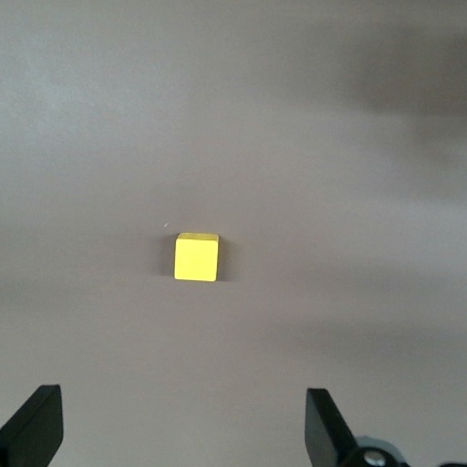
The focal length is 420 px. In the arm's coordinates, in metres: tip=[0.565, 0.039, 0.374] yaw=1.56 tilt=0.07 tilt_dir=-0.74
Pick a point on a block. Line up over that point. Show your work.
Block: pixel (196, 257)
Spot straight below the gripper: (215, 252)
Offset right in the picture ≈ -0.022 m
Offset up in the picture ≈ -0.004 m
Picture right, in the arm's axes = (cos(yaw), sin(yaw)) = (cos(1.56), sin(1.56)) = (0.011, 1.000)
Picture up, in the arm's axes = (-sin(yaw), cos(yaw)) = (-1.000, 0.011)
Move = offset right × picture right + offset up × picture up = -0.022 × (0.011, 1.000) + (-0.004) × (-1.000, 0.011) = (0.004, -0.022) m
Target = tip + move = (0.565, 0.039) + (0.004, -0.022) = (0.569, 0.017) m
Distance to move = √(0.004² + (-0.022)²) = 0.022 m
Lined up already (within 0.02 m)? 0.022 ≥ 0.02, so no
